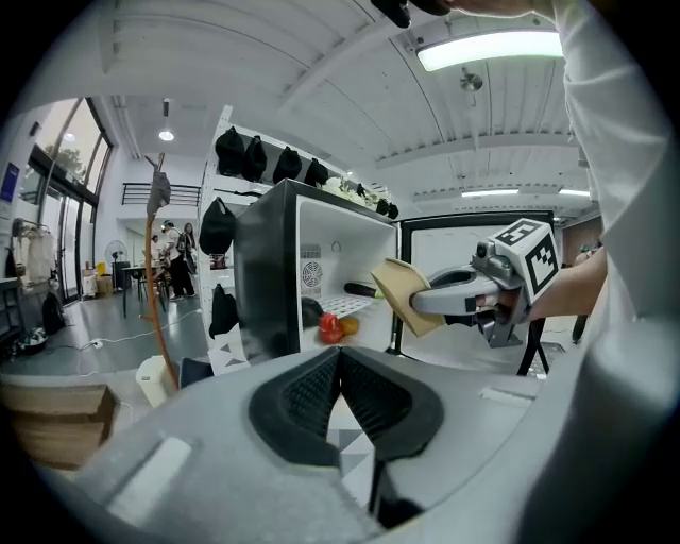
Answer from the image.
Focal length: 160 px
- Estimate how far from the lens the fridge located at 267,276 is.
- 26.7 cm
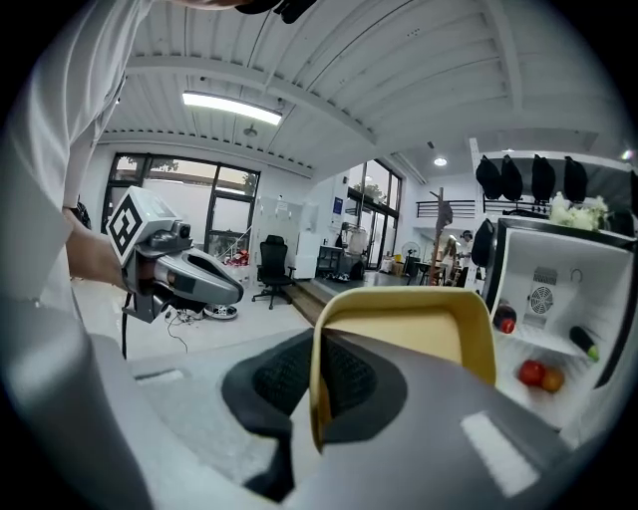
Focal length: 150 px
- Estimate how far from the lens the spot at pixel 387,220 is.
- 537.9 cm
